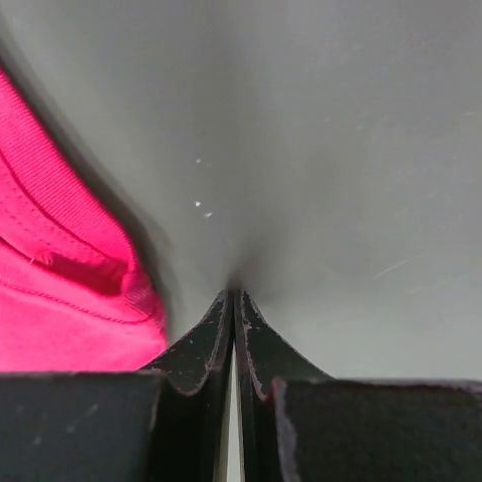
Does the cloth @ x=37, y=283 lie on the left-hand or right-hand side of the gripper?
Left.

